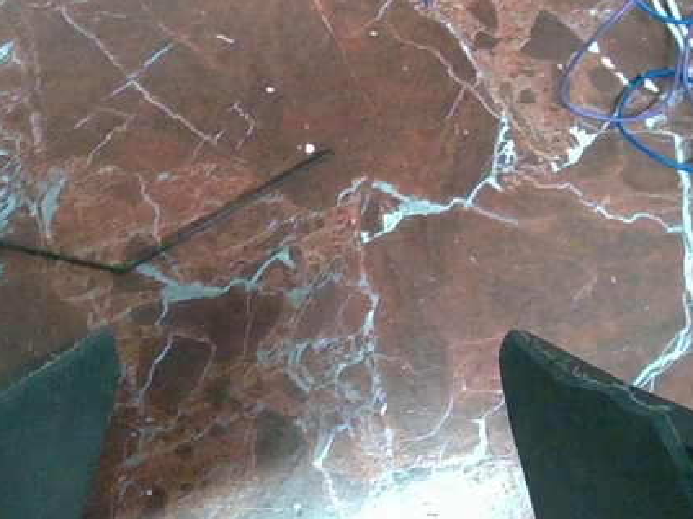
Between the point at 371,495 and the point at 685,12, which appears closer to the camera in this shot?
the point at 371,495

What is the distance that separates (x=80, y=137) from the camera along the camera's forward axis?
0.646 ft

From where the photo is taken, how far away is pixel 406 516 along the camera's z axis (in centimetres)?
21.1

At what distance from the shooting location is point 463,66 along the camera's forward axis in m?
0.253

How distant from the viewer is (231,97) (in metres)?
0.217

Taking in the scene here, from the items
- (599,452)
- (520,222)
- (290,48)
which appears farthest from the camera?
(520,222)

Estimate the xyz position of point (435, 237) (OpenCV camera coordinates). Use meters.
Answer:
(0.032, -0.008, 0.234)

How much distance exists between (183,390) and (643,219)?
0.197 m

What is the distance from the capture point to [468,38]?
257 millimetres

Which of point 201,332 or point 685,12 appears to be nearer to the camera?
point 201,332

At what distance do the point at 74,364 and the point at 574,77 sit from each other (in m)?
0.233

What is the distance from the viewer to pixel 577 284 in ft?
0.827

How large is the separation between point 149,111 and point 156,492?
120 mm

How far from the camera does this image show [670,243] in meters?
0.273

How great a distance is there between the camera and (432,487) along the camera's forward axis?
0.216 m

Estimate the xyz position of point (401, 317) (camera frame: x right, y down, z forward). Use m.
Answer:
(0.019, 0.020, 0.224)

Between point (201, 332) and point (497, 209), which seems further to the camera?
point (497, 209)

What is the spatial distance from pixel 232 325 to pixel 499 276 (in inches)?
3.99

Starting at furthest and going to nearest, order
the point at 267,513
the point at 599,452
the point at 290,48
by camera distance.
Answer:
1. the point at 290,48
2. the point at 267,513
3. the point at 599,452

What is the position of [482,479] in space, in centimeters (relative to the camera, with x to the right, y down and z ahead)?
(4.7, 7.6, 22.3)

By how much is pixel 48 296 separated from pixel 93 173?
0.041 m

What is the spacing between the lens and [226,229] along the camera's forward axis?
20.8 centimetres
